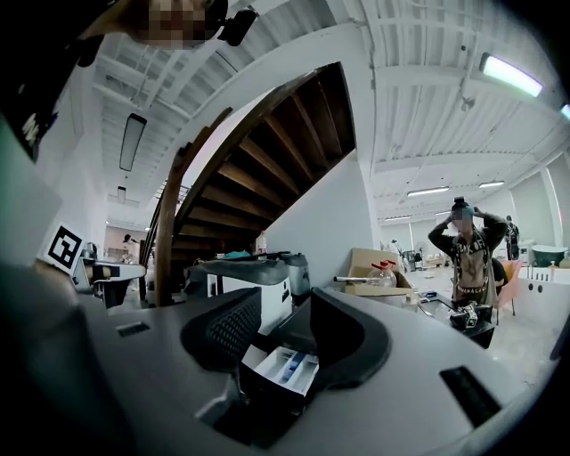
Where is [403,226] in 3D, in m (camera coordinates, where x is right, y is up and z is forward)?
(5.433, -0.155, 4.997)

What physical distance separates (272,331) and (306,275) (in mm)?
1135

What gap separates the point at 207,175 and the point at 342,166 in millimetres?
1720

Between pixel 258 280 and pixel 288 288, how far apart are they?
317 millimetres

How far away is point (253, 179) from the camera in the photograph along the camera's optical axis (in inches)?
53.32

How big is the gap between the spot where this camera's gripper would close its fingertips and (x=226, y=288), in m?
0.66

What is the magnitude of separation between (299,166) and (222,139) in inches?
34.14

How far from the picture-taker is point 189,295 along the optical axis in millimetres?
701

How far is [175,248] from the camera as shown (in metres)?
1.32

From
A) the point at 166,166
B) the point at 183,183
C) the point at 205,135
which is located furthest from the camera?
the point at 166,166

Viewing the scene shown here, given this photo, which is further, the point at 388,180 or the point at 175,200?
the point at 388,180

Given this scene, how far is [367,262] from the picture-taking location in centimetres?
138.3

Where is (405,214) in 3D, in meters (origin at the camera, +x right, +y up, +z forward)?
(5.039, 0.381, 4.526)

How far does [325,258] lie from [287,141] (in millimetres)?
1445

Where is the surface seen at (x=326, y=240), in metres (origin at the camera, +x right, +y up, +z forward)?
(0.543, -0.221, 1.727)

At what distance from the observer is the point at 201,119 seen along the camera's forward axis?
0.99 metres

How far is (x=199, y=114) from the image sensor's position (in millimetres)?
928

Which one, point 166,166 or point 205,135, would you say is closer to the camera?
point 205,135

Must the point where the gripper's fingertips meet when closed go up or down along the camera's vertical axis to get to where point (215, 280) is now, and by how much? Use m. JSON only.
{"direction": "down", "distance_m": 0.253}

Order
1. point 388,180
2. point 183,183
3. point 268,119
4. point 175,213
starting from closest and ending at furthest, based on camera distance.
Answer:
point 268,119
point 175,213
point 183,183
point 388,180

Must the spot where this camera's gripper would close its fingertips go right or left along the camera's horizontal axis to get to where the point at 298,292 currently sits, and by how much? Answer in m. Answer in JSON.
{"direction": "right", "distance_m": 0.143}

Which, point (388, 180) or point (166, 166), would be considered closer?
point (166, 166)

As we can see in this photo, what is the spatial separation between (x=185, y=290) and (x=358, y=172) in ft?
7.36

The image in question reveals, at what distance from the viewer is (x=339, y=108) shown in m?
1.11

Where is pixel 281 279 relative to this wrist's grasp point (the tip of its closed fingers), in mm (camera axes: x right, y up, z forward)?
(-14, -289, 679)

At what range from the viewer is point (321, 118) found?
112.5 centimetres

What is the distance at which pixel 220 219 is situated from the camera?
1458mm
